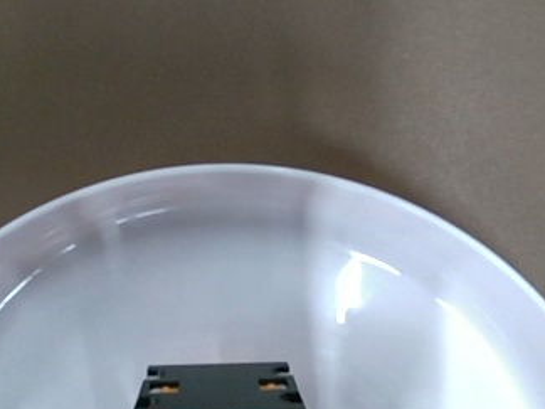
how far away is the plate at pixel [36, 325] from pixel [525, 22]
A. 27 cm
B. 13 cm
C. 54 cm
B. 13 cm
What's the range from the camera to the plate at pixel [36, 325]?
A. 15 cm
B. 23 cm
A. 15 cm
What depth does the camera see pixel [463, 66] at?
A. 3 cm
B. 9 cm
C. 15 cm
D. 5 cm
C. 15 cm
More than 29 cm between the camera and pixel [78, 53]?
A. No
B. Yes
A. No
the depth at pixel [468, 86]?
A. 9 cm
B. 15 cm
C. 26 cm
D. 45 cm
B. 15 cm
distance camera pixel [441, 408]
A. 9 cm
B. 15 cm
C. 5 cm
B. 15 cm
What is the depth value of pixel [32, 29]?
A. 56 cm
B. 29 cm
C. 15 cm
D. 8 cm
C. 15 cm
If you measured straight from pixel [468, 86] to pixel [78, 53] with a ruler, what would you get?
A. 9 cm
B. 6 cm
A. 9 cm
